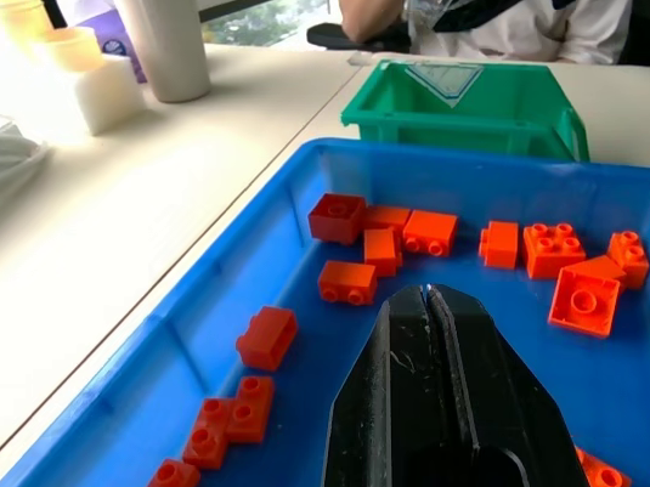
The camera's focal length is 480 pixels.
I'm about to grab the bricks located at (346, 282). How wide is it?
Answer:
roughly 3.2 cm
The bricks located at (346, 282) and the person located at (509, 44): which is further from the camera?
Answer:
The person is the more distant one.
